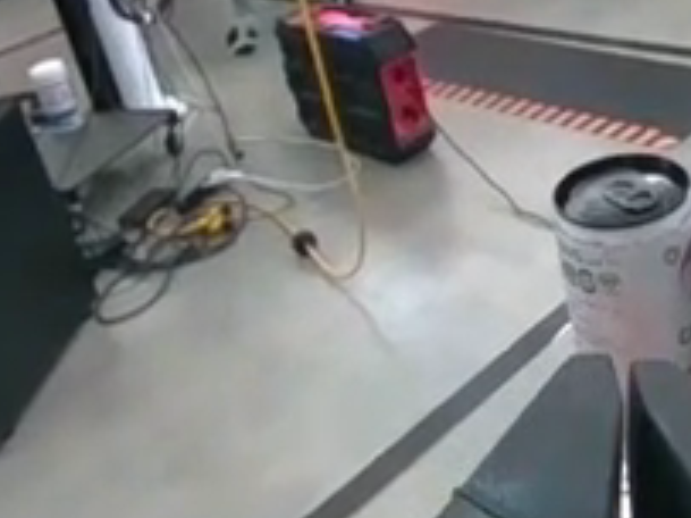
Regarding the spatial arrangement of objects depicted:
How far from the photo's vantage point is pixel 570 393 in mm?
94

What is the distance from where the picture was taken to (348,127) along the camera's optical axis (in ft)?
10.560

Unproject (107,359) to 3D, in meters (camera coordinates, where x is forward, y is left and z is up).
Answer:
(2.662, 0.534, -0.228)

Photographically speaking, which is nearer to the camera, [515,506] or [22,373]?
[515,506]

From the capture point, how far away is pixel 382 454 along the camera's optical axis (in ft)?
6.966

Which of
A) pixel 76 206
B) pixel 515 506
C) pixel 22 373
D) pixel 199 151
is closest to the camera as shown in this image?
pixel 515 506

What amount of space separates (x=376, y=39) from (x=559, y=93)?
659 mm

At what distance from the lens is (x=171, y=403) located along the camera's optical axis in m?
2.451

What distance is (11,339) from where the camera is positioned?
2525 mm

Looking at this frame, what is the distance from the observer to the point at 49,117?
3.571 m

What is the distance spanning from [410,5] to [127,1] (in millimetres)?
1299

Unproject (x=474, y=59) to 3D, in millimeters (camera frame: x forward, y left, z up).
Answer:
(3683, -440, 673)

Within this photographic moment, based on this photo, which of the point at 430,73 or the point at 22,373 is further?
the point at 430,73

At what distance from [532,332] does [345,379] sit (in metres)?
0.406

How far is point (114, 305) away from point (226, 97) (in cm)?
120.9

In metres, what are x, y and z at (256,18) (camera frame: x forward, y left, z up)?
(4.354, 0.331, 0.935)

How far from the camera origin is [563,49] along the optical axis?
3579mm

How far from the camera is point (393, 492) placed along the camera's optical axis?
6.669 feet

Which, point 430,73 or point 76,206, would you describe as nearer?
point 76,206

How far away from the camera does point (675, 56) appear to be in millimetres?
3349

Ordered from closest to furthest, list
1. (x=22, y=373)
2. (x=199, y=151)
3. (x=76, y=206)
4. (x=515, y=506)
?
(x=515, y=506) → (x=22, y=373) → (x=76, y=206) → (x=199, y=151)

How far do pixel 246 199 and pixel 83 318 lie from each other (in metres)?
0.609

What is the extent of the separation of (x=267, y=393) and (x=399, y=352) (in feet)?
0.950
